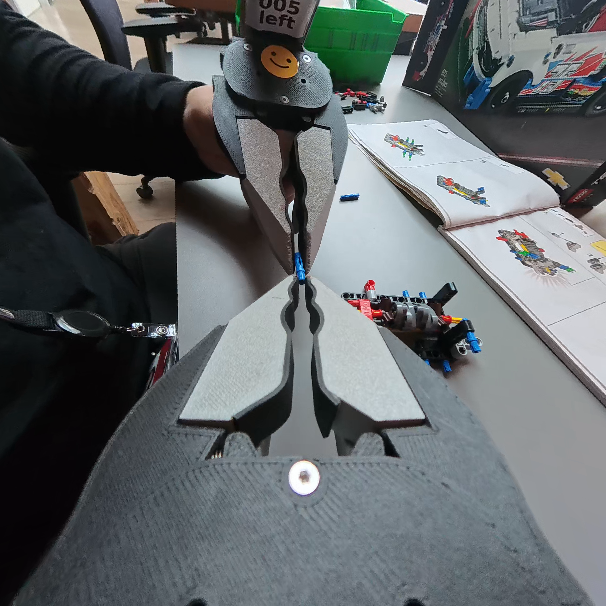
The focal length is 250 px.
What's the camera depth reading for point (124,248)? In mm, please. Number only.
=> 359
Point (384,145) and point (333,306): which of them is farther from the lens?
=> point (384,145)
Point (11,38) vs point (213,72): is the first one farther from the camera?
=> No.
the camera and point (395,96) more than 900 mm apart?
=> No.
So how far away from us is point (41,92) in this picture? In mm, please. Number only.
=> 220
Estimate the true distance between point (41,92) and point (395,96). In mm, please. Number only.
=> 561
What's the length of the vector from point (124,248) to point (384,145)? In mm, please. Number only.
=> 411
Point (213,72) to point (11,38), how far? In mm, please. Number only.
=> 371
